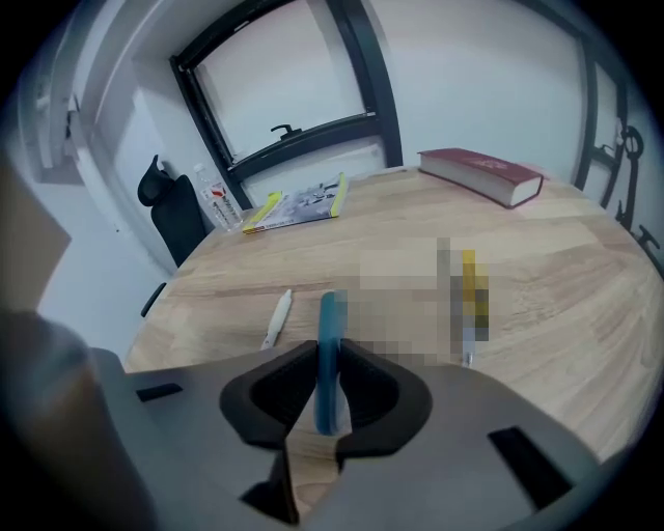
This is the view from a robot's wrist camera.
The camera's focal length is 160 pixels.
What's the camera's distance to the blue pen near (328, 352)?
0.103 meters
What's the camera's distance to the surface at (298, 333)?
0.150 meters
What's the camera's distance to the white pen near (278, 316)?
0.160 meters
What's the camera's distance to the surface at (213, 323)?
0.193 meters
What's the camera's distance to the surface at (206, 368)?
0.142 meters
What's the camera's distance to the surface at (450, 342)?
0.100 meters
